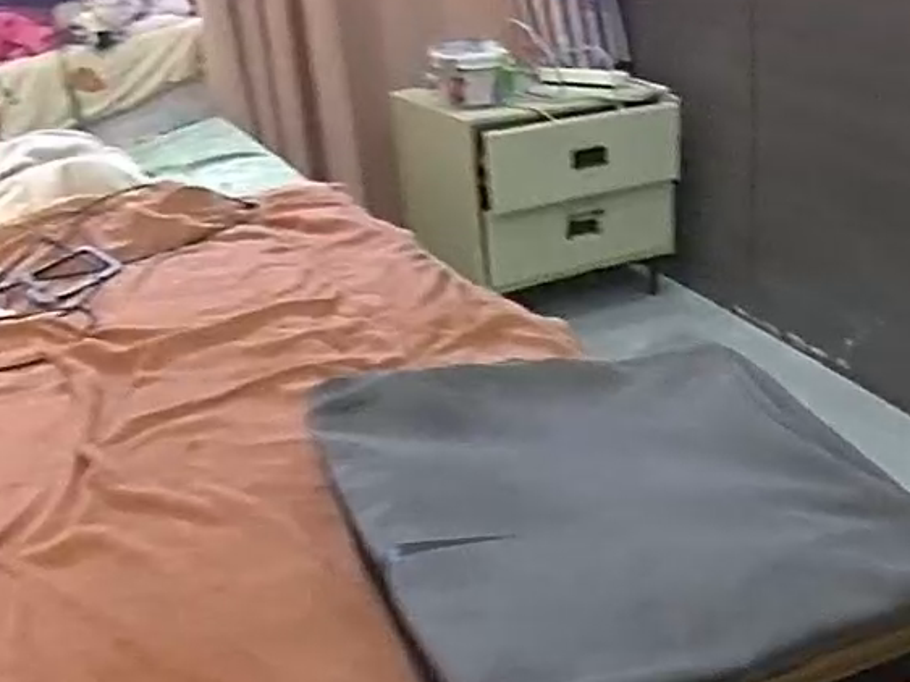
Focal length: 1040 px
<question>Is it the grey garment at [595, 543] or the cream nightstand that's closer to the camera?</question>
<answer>The grey garment is closer to the camera.</answer>
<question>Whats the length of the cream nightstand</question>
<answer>Probably 21.5 inches.</answer>
